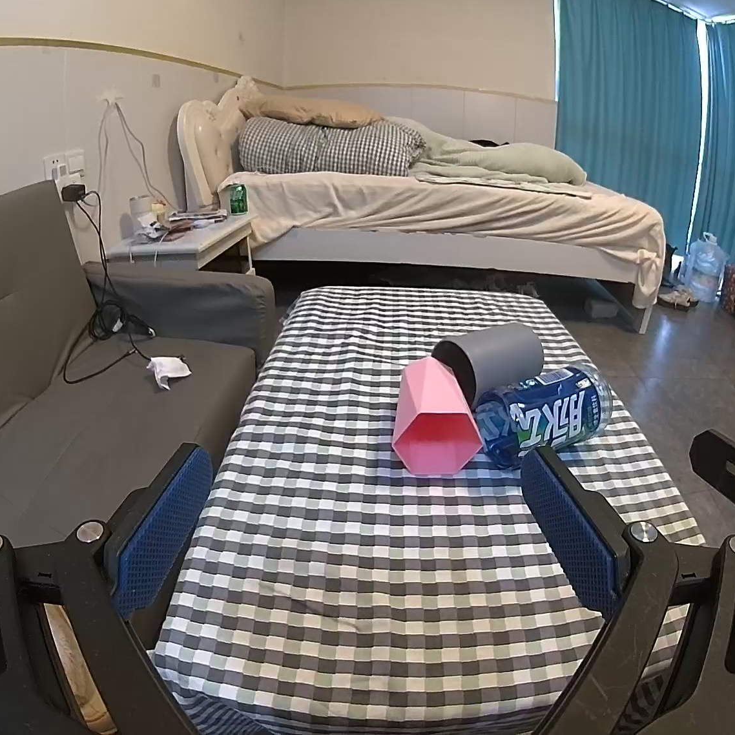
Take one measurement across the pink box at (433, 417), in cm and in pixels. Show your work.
Real size ≈ 6.2 cm
Opposite edges: (392, 438), (466, 401)
Size in pixels = √((466 - 392)² + (438 - 401)²) = 83 px
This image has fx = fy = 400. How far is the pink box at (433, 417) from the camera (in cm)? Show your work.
Distance = focal length × real size / size in pixels = 400 × 6.2 / 83 = 29.9 cm
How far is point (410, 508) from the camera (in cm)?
26.9
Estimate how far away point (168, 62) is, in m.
1.209
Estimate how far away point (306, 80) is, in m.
2.503
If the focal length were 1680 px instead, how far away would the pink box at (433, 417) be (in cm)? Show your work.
Distance = focal length × real size / size in pixels = 1680 × 6.2 / 83 = 125.5 cm
